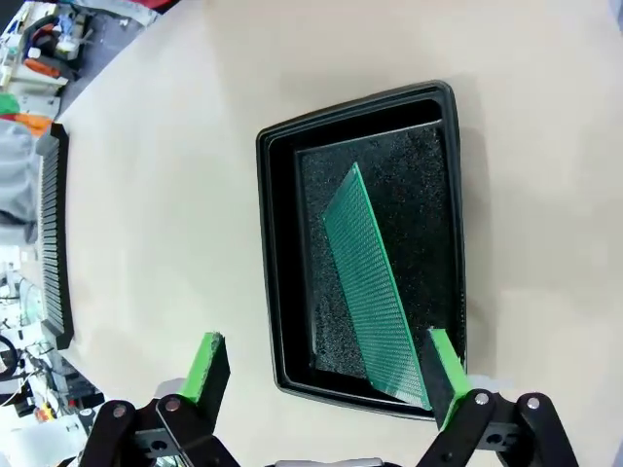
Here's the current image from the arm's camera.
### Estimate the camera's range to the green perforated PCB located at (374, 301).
190 mm

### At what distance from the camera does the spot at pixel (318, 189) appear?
238 mm

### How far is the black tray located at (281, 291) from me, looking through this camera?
237 mm

